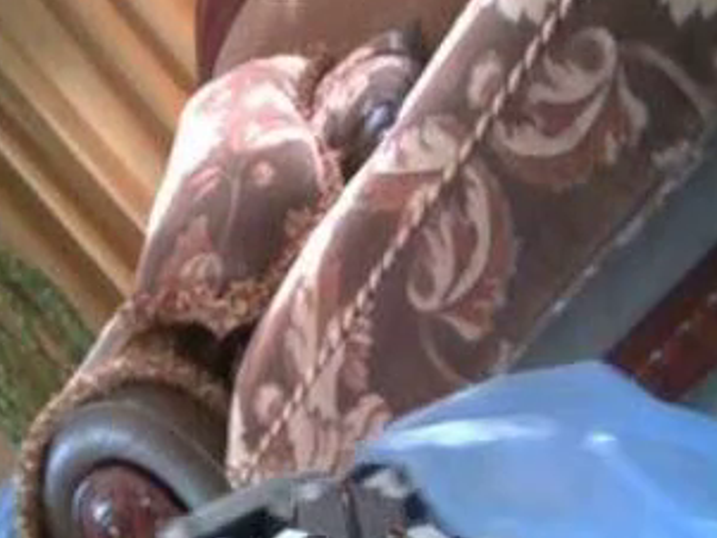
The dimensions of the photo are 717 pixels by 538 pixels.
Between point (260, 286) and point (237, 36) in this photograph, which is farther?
point (237, 36)

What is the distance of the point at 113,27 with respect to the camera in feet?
8.34

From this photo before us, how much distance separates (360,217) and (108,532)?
1.683 feet

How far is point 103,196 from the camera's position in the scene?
2.73m

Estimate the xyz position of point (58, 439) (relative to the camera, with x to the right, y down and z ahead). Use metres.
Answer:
(-0.423, 0.179, 1.056)

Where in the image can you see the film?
(670, 489)

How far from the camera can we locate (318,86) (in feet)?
5.22

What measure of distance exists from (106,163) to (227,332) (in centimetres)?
181.5

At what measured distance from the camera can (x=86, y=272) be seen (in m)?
2.80

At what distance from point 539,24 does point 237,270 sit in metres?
0.48

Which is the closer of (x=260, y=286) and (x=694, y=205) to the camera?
(x=694, y=205)

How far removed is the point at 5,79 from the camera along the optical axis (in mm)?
2590

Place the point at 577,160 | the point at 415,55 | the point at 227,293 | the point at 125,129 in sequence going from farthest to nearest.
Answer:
the point at 125,129 > the point at 415,55 > the point at 227,293 > the point at 577,160

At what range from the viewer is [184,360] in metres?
1.07

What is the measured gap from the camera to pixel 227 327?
105.2 centimetres

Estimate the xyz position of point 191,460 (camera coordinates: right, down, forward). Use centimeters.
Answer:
(-22.8, 19.5, 103.6)

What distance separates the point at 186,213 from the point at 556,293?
54.5 cm

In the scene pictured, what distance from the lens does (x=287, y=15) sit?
173.0cm
